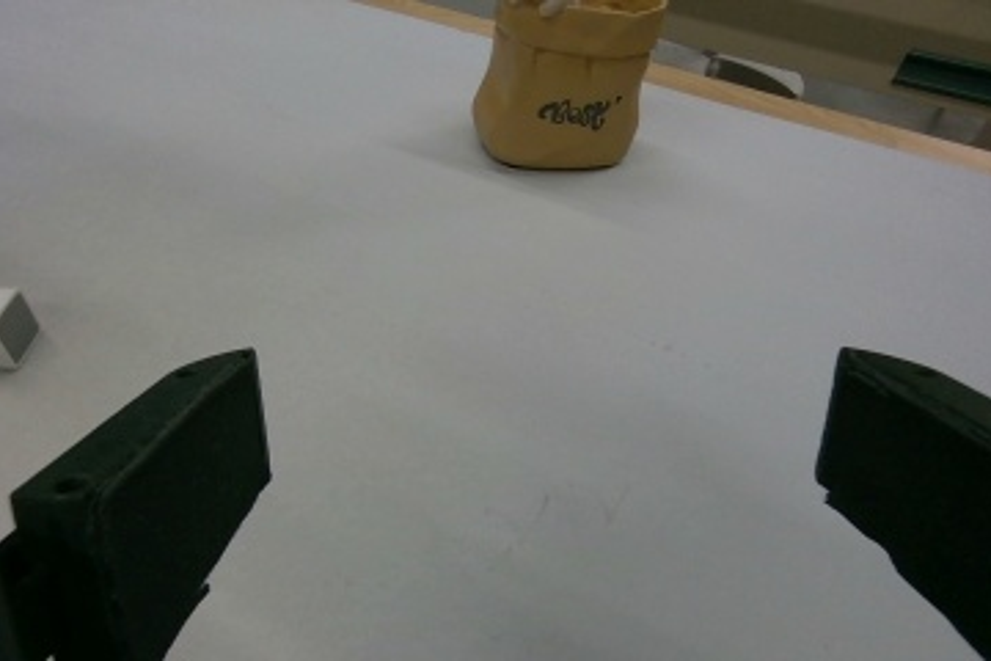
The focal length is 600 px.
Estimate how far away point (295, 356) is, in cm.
20.1
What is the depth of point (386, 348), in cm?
20.7
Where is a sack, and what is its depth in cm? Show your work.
Position in the image: (557, 103)
Edges: (483, 84), (640, 84)
Span in pixels = 640 − 483 = 157 px
Physical span ≈ 7.4 cm
Depth = focal length × physical span / span in pixels = 600 × 7.4 / 157 = 28.3 cm
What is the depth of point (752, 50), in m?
1.276
